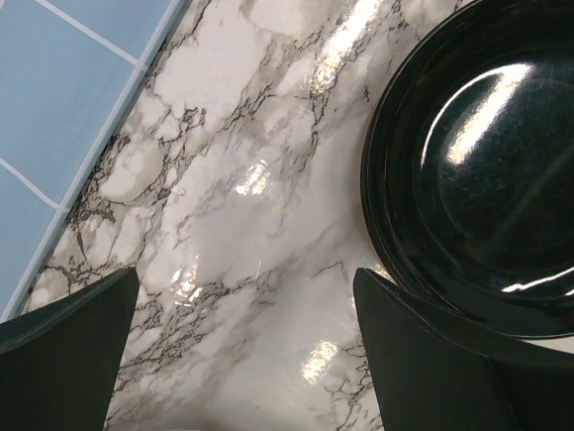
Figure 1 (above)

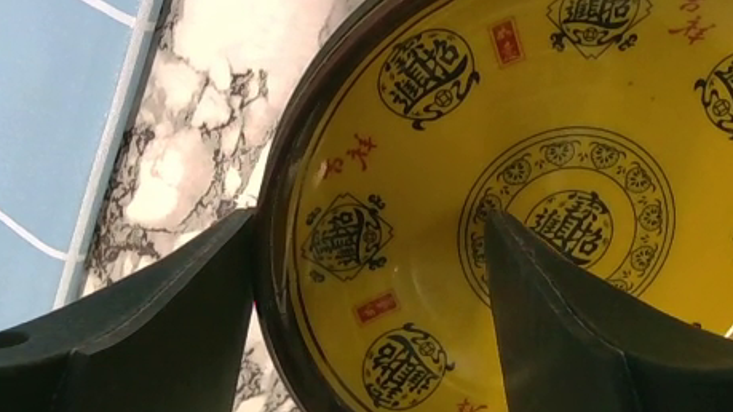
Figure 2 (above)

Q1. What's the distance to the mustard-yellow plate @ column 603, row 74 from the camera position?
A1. The depth at the mustard-yellow plate @ column 603, row 74 is 5.6 inches.

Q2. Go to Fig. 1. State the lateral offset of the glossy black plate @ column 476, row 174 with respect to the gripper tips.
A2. The left-right offset of the glossy black plate @ column 476, row 174 with respect to the end effector is 4.2 inches to the right.

